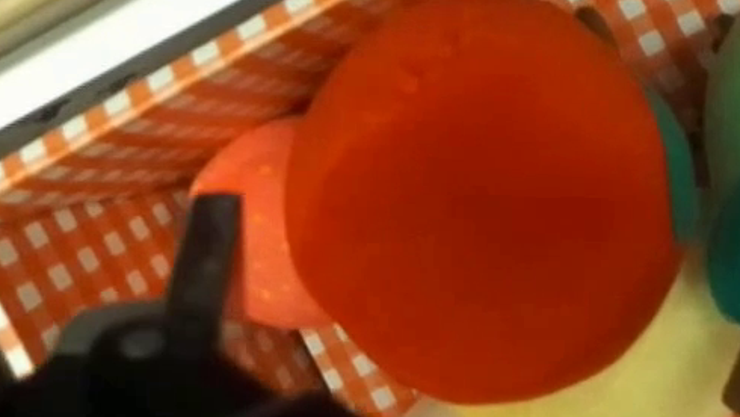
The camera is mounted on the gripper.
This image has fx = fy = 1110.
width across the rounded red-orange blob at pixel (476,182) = 72 mm
